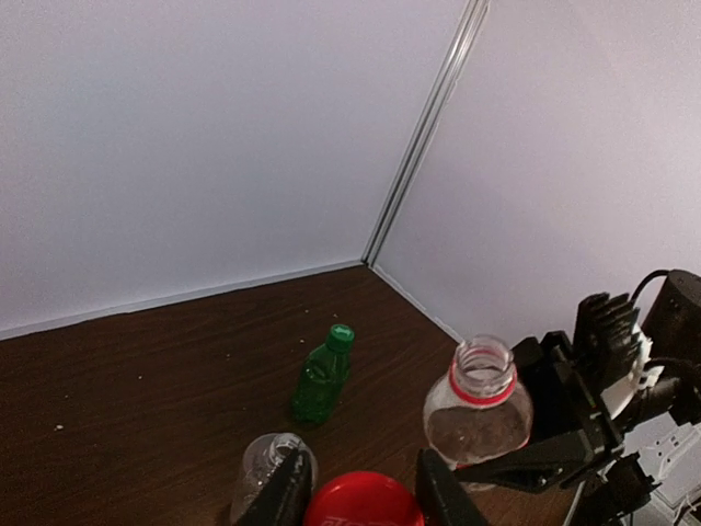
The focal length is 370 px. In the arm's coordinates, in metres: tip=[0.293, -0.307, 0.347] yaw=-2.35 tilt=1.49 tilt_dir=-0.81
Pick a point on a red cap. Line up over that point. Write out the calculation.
Red cap: at (362, 503)
Going straight down, the gripper lands at: (364, 464)
Gap right in the picture ≈ -0.001 m
Gap up in the picture ≈ -0.013 m
Picture right, in the arm's axes = (cos(yaw), sin(yaw)) = (cos(-2.35), sin(-2.35)) = (-0.703, -0.711)
Picture up, in the arm's axes = (-sin(yaw), cos(yaw)) = (0.711, -0.703)
Move = gap right × picture right + gap up × picture up = -0.001 × (-0.703, -0.711) + (-0.013) × (0.711, -0.703) = (-0.009, 0.010) m
Target = tip + move = (0.293, -0.307) + (-0.009, 0.010) = (0.284, -0.297) m
Distance to move = √((-0.009)² + 0.010²) = 0.013 m
Lined up before the move (within 0.02 m)? 0.013 < 0.02, so yes
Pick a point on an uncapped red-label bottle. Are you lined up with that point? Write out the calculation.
Uncapped red-label bottle: at (479, 411)
Going straight down, the gripper lands at: (364, 464)
Gap right in the picture ≈ 0.065 m
Gap up in the picture ≈ 0.051 m
Picture right, in the arm's axes = (cos(yaw), sin(yaw)) = (cos(-2.35), sin(-2.35)) = (-0.703, -0.711)
Picture up, in the arm's axes = (-sin(yaw), cos(yaw)) = (0.711, -0.703)
Move = gap right × picture right + gap up × picture up = 0.065 × (-0.703, -0.711) + 0.051 × (0.711, -0.703) = (-0.009, -0.082) m
Target = tip + move = (0.293, -0.307) + (-0.009, -0.082) = (0.284, -0.389) m
Distance to move = √((-0.009)² + (-0.082)²) = 0.082 m
Lined up (within 0.02 m)? 0.082 ≥ 0.02, so no
